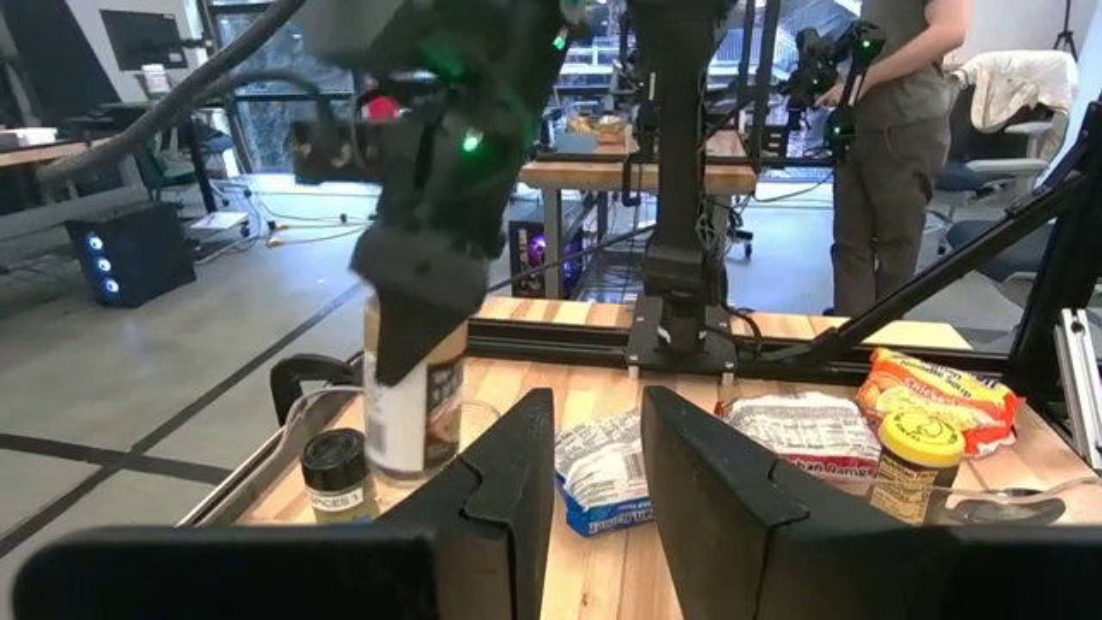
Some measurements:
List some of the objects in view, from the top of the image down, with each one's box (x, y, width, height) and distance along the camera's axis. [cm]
1. black monitor: [100, 10, 88, 61]; 346.2 cm
2. white cloth: [956, 50, 122, 110]; 295.1 cm
3. black office chair: [932, 83, 122, 172]; 277.4 cm
4. black computer tower: [65, 202, 131, 106]; 308.0 cm
5. orange noodle packet: [857, 348, 162, 108]; 52.3 cm
6. red white food packet: [716, 393, 164, 86]; 47.4 cm
7. yellow-lidded jar: [870, 412, 96, 113]; 36.3 cm
8. blue white food packet: [554, 413, 99, 124]; 44.9 cm
9. small black-lidded spice jar: [300, 429, 79, 95]; 37.0 cm

